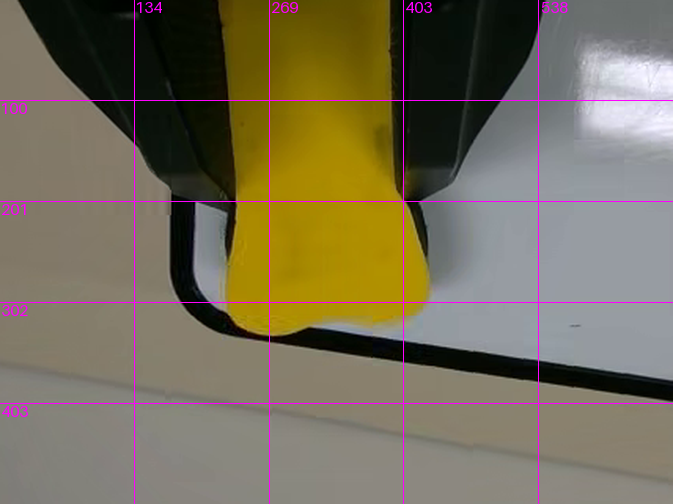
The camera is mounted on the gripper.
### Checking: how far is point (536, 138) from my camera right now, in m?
Roughly 0.105 metres.

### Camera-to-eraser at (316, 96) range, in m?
Roughly 0.091 metres.

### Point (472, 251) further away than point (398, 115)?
Yep.

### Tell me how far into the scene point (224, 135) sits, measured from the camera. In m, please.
Roughly 0.092 metres.

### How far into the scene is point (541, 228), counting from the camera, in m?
Roughly 0.112 metres.

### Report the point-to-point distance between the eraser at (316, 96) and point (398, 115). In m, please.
Roughly 0.016 metres.

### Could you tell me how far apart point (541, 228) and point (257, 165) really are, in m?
Roughly 0.053 metres.

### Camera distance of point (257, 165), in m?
Roughly 0.096 metres.

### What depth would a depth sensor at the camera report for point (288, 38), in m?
Roughly 0.088 metres.

